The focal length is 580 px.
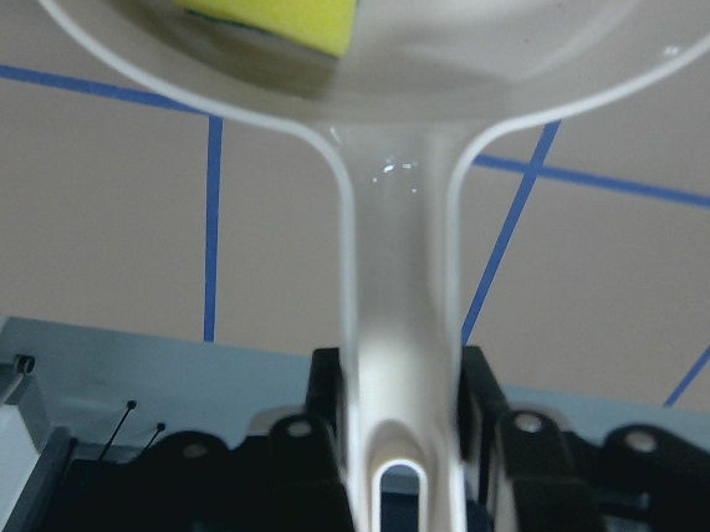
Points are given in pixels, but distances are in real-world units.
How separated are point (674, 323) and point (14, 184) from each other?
55.3 centimetres

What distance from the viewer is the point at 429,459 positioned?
14.4 centimetres

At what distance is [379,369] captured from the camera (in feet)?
0.480

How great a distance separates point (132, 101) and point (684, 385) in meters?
0.536

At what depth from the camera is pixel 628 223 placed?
1.474 feet

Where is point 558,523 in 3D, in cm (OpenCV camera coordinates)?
(2.8, 3.6, 8.2)

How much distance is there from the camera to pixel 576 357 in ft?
1.738

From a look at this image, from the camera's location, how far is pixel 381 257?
146 mm

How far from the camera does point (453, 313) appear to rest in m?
0.146

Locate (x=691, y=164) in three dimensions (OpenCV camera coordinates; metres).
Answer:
(0.245, -0.074, 0.421)

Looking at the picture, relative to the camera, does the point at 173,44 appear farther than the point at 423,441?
Yes

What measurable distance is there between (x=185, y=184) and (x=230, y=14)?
27.9cm

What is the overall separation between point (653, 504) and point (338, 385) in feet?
0.220

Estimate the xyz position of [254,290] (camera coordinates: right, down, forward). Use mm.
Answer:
(-86, 21, 495)

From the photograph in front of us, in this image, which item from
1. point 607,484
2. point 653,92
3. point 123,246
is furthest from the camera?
point 123,246

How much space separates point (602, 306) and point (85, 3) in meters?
0.454

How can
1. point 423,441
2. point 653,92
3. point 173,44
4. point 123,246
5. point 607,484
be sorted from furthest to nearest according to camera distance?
1. point 123,246
2. point 653,92
3. point 173,44
4. point 423,441
5. point 607,484

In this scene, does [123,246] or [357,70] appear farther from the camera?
[123,246]

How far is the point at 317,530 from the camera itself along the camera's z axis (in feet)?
0.267

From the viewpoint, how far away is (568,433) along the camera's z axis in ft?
0.360

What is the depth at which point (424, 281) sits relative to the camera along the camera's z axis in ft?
0.475

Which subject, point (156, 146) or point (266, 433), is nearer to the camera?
point (266, 433)

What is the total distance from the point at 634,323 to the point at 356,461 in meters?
0.434
